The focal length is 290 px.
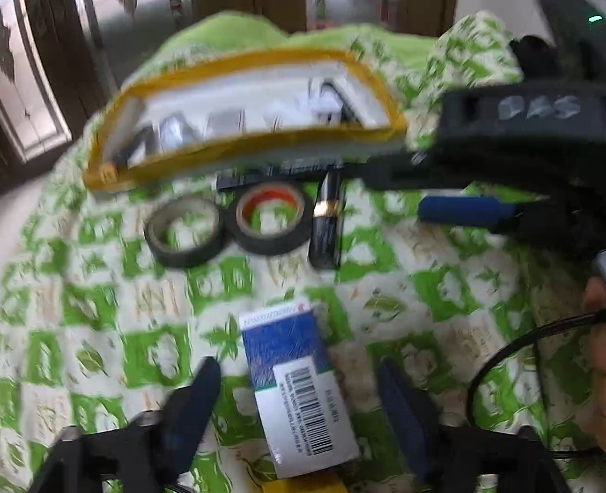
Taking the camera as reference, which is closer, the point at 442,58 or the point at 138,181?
the point at 138,181

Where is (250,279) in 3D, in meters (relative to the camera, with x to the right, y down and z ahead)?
(-0.033, 0.020, 0.175)

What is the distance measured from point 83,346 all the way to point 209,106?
290 millimetres

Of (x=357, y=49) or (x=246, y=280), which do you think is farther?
(x=357, y=49)

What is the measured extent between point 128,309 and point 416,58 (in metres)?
0.544

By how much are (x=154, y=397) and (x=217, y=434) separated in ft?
0.129

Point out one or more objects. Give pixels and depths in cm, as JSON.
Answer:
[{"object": "blue-and-white box", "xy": [299, 389], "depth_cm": 10.5}]

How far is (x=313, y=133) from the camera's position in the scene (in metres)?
0.215

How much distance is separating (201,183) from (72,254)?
0.404ft

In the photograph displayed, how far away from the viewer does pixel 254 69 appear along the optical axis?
1.053 feet

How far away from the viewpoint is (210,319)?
15.6 cm

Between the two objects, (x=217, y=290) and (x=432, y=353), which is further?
(x=217, y=290)

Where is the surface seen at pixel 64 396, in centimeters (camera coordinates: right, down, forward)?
(-14.4, 8.3, 10.9)

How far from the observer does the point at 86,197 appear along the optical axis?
0.214 meters

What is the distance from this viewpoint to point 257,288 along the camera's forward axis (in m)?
0.171

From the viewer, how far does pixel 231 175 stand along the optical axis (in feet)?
0.714

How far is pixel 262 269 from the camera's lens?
18.0 cm

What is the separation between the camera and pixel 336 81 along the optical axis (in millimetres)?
335
